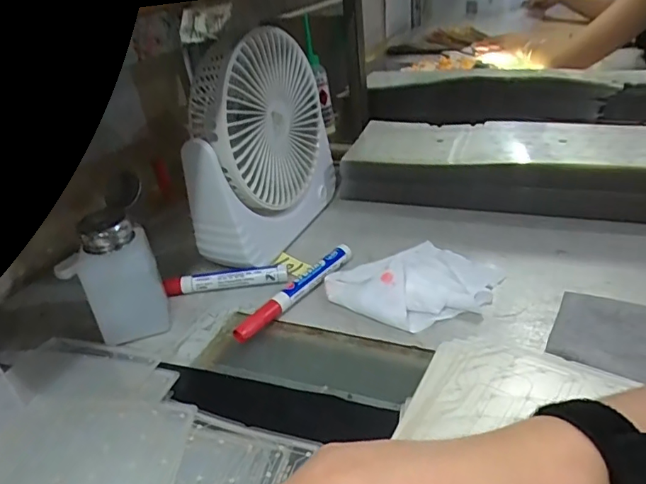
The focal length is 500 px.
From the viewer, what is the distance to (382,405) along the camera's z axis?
329 millimetres

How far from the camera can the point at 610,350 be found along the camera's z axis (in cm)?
34.1

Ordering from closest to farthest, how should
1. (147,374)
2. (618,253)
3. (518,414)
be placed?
(518,414) < (147,374) < (618,253)

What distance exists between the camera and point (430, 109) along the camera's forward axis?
2.514ft

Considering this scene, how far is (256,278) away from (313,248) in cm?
8.8

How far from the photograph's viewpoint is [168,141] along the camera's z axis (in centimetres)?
68.3

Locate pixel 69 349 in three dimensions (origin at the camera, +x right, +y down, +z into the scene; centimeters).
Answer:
(-20.1, 8.5, 39.8)

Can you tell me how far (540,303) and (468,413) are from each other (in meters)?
0.145

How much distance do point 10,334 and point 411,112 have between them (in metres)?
0.600

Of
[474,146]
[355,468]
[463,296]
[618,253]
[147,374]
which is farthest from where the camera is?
[474,146]

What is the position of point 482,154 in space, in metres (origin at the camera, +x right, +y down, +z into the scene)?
(0.167, -0.091, 0.525)

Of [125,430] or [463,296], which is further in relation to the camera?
[463,296]

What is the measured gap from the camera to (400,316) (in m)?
0.398

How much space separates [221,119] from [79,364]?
0.219 metres

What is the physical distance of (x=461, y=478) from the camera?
0.190m

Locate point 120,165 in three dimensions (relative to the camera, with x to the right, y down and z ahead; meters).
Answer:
(-0.253, -0.096, 0.627)

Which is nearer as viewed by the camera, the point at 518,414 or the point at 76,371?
the point at 518,414

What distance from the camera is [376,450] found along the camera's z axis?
8.13 inches

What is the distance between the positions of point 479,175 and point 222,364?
1.024 feet

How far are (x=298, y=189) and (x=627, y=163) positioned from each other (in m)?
0.312

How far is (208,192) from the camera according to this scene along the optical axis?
43.9 cm

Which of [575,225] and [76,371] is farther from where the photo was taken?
[575,225]

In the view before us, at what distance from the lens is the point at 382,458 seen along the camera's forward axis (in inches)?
7.93
